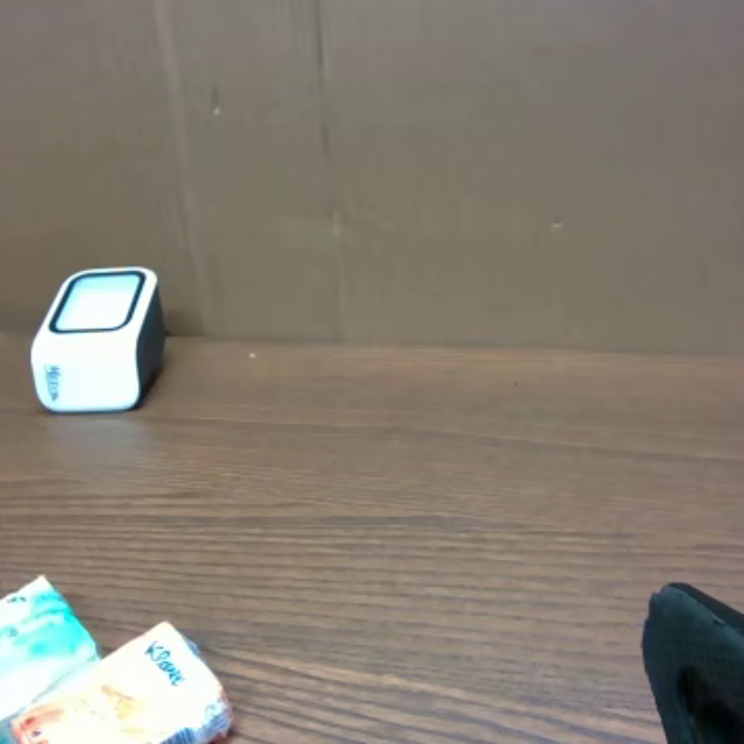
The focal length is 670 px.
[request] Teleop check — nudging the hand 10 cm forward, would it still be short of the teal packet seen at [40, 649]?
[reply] Yes.
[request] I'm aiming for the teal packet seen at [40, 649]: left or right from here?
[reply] Confirmed: left.
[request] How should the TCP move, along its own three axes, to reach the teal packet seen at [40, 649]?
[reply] Go 12.6 cm left, 16.1 cm down and 14.1 cm forward.
